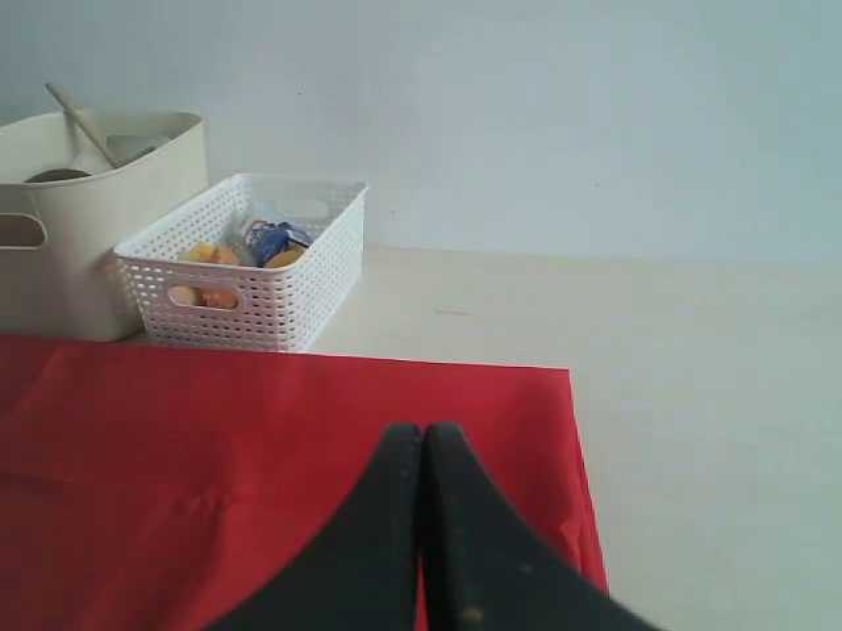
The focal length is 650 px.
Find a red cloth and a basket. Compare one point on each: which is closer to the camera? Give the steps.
Red cloth: pixel (167, 476), depth ≈ 38.8 cm
Basket: pixel (287, 303), depth ≈ 48.2 cm
Comparison: 38.8 < 48.2
Closer to the camera: red cloth
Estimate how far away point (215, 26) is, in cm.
63.1
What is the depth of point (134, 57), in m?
0.658
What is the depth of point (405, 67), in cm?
62.3
